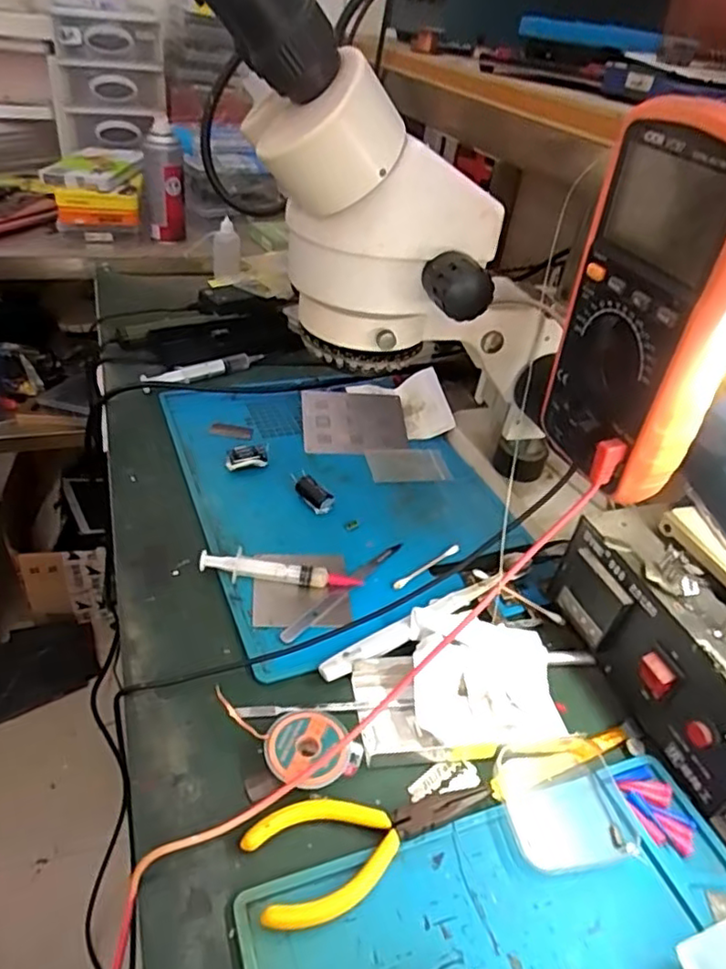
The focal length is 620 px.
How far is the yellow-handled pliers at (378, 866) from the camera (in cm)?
31.1
